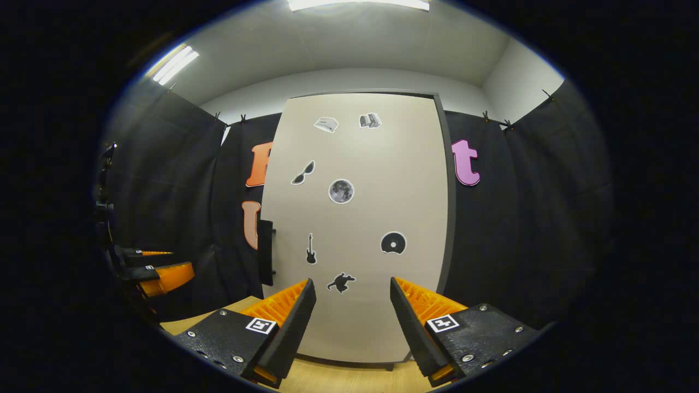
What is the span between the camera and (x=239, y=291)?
794 millimetres

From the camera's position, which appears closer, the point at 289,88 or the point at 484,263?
the point at 484,263

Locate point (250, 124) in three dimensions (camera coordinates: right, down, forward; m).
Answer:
(-0.595, -0.515, 0.826)

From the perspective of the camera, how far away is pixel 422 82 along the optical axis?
1.065 meters

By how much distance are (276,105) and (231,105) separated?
0.620 meters

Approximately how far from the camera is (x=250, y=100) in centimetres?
123.8

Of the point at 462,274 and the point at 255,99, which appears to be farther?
the point at 255,99

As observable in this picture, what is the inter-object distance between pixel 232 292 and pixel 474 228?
1462 millimetres

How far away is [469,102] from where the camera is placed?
1.018 m

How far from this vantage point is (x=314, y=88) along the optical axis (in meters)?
1.220

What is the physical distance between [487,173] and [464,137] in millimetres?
254

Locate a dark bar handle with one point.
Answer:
(265, 252)

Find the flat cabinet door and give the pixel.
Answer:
[357,229]

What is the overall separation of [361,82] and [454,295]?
1791 millimetres

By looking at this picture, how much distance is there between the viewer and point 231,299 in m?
0.763

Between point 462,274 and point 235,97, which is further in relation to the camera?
point 235,97

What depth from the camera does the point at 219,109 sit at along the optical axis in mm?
1237

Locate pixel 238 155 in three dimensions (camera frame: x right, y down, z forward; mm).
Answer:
(-638, -291, 819)

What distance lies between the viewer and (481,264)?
0.627m
